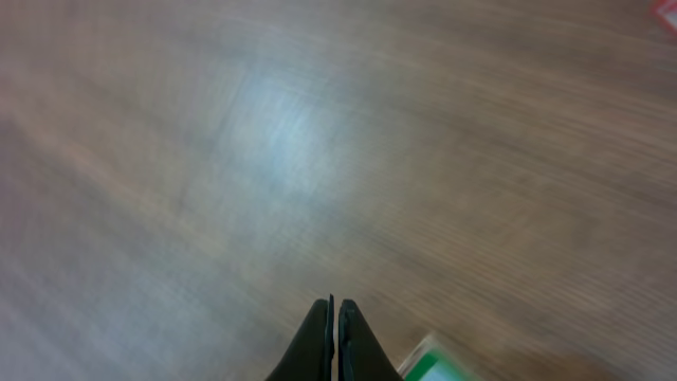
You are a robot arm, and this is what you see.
Kindly provide the distance between the spot at pixel <479, 144> and the spot at pixel <442, 116>. Use mm. Tell me briefly.
Close to 20 millimetres.
Along the viewing direction, how far away is the spot at pixel <510, 193>? Use mm. Tell me briefly.
Close to 136 millimetres.
Depth ordering question: the spot at pixel <442, 116> in front of the spot at pixel <79, 49> relative to the camera?
Yes
I need to know which is nearer the camera, the spot at pixel <318, 251> or the spot at pixel <36, 103>. Tell me briefly.
The spot at pixel <318, 251>, I think.
Guess how far the spot at pixel <408, 187> is from the lens. Use mm. Tell me briefly.
It's 148 millimetres away.
How far away does the spot at pixel <479, 144> sit from the point where this was shot? Use mm. Tell me briefly.
It's 143 millimetres away.
